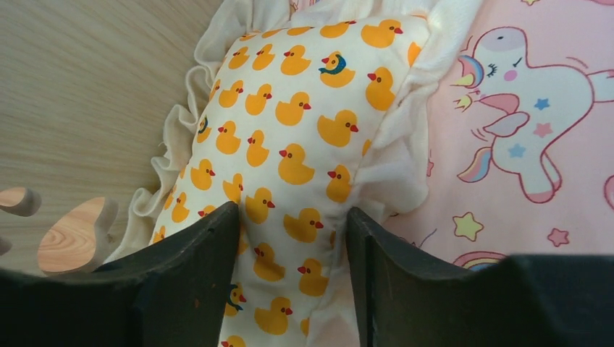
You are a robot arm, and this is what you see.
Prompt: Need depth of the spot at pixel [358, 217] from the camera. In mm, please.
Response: approximately 117 mm

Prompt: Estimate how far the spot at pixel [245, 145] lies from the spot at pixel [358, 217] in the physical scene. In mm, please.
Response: approximately 56 mm

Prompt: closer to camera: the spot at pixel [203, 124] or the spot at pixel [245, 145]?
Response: the spot at pixel [245, 145]

